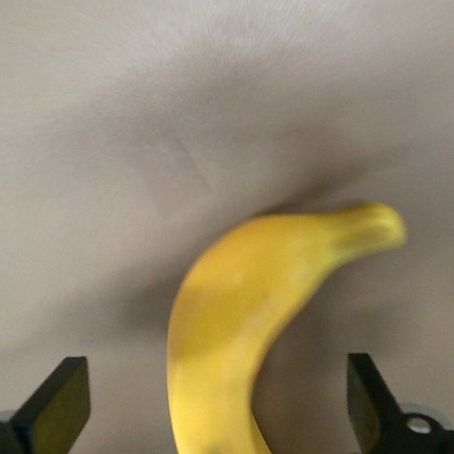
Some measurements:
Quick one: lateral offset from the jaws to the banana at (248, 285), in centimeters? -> Maybe 1.0 centimeters to the right.
